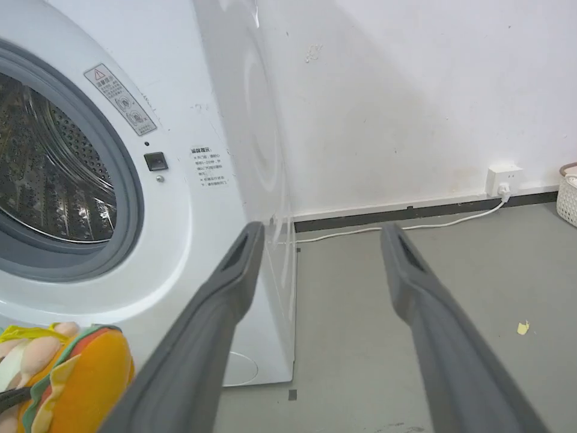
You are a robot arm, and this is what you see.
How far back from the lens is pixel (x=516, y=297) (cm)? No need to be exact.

~66 centimeters.

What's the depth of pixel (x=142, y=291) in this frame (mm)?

~480 millimeters.

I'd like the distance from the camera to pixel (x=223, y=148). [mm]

~335 millimeters.

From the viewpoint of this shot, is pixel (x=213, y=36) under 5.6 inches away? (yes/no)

No.

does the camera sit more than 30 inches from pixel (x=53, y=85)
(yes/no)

No.

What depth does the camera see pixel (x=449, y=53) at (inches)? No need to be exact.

~29 inches.

